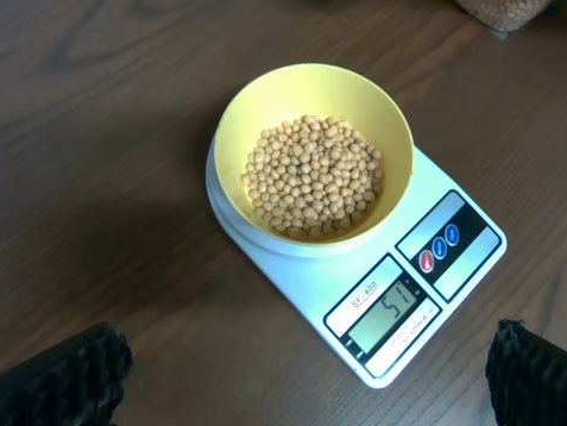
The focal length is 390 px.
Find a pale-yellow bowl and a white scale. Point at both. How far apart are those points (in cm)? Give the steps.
Pale-yellow bowl: at (321, 91), depth ≈ 26.9 cm
White scale: at (376, 294), depth ≈ 27.0 cm
Offset across the image ≈ 14.7 cm
Depth offset = 27.0 - 26.9 = 0.1 cm
Distance = √(offset across the image² + depth offset²) = √(14.7² + 0.1²) = 14.7 cm
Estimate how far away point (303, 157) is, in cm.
27.7
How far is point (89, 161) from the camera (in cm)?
31.1
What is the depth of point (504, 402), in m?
0.094
